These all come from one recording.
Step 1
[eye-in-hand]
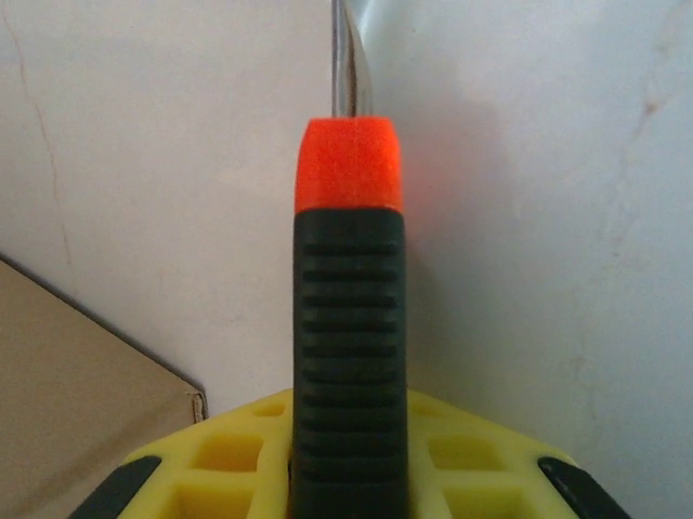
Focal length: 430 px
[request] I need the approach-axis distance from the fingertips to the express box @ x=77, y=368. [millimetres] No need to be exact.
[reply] 41 millimetres
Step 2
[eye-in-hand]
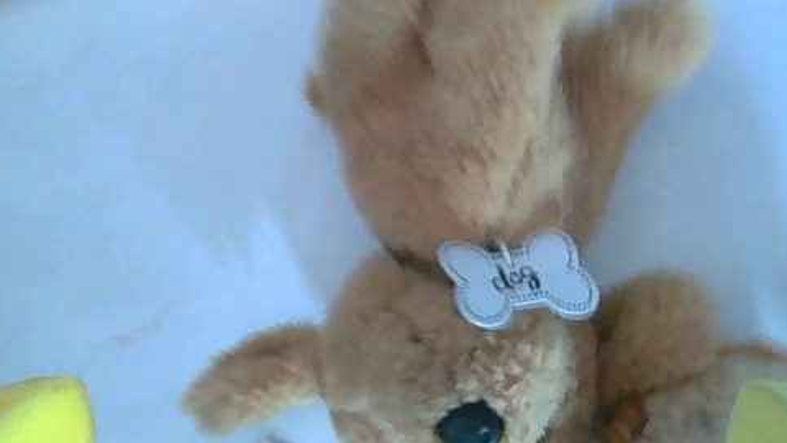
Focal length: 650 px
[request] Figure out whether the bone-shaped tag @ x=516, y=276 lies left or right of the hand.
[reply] right
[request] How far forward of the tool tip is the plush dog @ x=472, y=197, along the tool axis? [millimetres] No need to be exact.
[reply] 138 millimetres
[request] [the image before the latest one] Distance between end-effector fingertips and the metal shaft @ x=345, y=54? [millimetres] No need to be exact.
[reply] 72 millimetres
